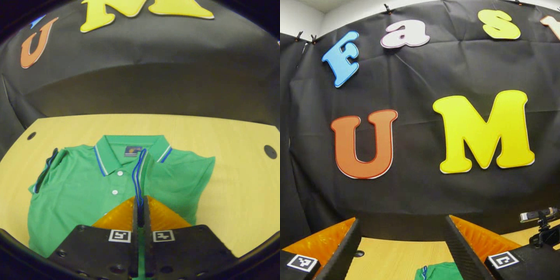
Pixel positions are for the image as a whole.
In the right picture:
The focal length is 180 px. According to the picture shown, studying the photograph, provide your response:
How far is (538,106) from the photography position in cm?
51.6

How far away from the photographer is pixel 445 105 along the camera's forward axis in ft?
1.88

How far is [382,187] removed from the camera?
1.923 feet

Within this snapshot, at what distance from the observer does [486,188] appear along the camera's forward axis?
0.54 meters

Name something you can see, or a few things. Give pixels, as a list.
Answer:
- stand (542, 226)

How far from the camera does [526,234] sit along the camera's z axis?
48.5cm

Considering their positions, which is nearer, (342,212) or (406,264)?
(406,264)

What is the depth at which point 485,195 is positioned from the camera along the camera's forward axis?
21.11 inches

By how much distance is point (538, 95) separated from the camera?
51.9cm

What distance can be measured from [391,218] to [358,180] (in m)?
0.21

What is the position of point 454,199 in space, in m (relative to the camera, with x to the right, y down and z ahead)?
(0.123, 0.227, 0.548)

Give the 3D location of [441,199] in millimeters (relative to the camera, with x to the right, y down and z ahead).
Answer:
(77, 230, 554)

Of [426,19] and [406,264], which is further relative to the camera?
[426,19]

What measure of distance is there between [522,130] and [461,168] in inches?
10.30

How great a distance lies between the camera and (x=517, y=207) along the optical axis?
527 millimetres

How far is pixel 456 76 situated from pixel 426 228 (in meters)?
0.65

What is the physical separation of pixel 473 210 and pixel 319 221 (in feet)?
2.27
